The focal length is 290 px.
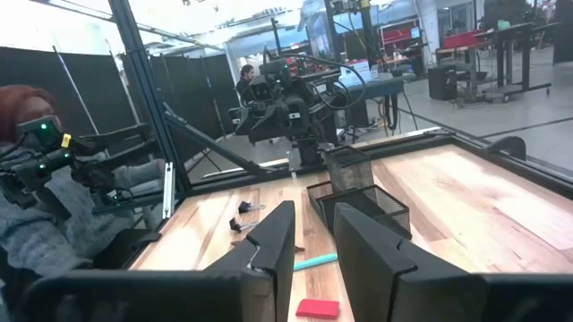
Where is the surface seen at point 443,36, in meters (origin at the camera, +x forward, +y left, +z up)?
(3.834, -2.071, 1.683)

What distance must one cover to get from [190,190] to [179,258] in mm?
317

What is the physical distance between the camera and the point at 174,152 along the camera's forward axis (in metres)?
0.766

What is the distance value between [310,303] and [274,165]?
526 millimetres

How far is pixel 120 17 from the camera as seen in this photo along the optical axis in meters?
0.666

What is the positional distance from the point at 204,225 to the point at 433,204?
0.449 metres

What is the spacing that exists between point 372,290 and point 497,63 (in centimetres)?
488.7

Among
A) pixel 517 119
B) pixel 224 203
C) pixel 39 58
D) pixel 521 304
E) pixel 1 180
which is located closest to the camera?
pixel 521 304

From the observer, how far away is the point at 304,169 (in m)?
0.760

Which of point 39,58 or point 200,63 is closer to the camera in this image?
point 39,58

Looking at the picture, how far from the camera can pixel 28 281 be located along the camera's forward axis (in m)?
0.701

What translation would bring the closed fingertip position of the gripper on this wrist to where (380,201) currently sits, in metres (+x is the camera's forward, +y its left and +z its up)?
(0.351, -0.137, -0.043)

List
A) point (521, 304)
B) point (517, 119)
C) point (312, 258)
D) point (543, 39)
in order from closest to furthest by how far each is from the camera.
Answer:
point (521, 304) < point (312, 258) < point (517, 119) < point (543, 39)

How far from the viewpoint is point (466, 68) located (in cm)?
391.4

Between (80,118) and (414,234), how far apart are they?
9.699 ft

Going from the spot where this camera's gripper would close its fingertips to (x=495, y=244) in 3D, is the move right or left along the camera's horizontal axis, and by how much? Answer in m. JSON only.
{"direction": "right", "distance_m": 0.261}

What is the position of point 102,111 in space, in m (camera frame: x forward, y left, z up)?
(2.806, 1.799, 0.500)

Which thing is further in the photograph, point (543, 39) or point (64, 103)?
point (543, 39)

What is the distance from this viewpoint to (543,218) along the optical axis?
40.3 cm

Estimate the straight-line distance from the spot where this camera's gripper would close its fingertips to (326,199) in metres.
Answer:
0.406

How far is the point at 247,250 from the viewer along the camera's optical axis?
0.067 m

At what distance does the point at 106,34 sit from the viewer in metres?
3.078

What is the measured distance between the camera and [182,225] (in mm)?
637

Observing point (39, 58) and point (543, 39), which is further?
point (543, 39)

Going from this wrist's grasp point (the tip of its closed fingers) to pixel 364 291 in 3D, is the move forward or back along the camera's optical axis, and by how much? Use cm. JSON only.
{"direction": "back", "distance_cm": 3.3}

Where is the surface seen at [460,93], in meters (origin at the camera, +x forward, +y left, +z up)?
(4.004, -2.396, 0.962)

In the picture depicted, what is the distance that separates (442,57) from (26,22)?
4.493m
